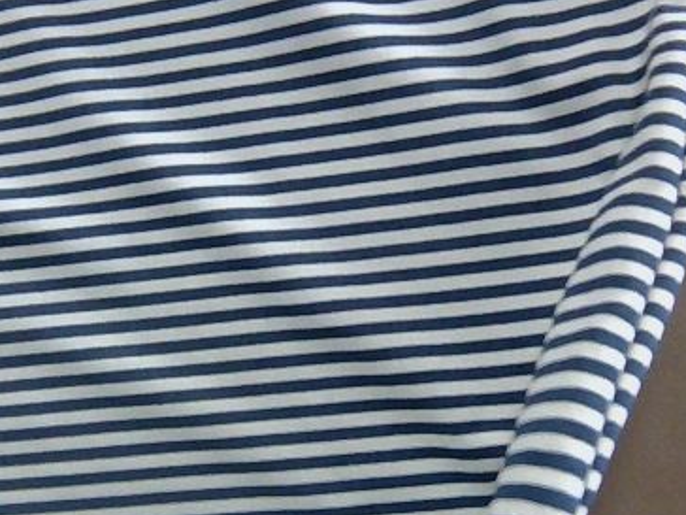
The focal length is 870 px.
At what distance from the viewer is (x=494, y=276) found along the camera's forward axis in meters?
0.219

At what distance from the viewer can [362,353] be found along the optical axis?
219mm

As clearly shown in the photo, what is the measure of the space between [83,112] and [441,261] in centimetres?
10.7

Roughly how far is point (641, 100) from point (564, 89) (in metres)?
0.019

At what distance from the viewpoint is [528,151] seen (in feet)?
0.736

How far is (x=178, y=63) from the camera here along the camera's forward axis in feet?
0.807

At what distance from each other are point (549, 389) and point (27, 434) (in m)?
0.137

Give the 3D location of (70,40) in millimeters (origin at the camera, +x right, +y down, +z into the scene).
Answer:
(-77, -62, 251)

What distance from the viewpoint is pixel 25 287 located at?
0.779 ft

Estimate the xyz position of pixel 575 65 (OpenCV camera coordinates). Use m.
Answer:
(0.059, -0.049, 0.224)

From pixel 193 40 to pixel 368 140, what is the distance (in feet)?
0.191

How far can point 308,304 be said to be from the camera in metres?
0.224

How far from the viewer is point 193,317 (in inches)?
9.04

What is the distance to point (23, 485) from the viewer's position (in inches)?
9.03

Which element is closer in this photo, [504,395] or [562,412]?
[562,412]

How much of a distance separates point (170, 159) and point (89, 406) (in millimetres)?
69

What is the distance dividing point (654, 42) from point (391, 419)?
0.113 metres

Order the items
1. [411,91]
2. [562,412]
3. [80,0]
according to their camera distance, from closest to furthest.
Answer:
1. [562,412]
2. [411,91]
3. [80,0]

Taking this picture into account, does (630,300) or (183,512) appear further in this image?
(183,512)

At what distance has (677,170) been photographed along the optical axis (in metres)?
0.205

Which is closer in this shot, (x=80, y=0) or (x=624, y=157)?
(x=624, y=157)

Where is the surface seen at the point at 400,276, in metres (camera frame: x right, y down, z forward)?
(0.015, 0.005, 0.223)

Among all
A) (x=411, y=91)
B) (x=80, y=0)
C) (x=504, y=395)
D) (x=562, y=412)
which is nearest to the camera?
(x=562, y=412)
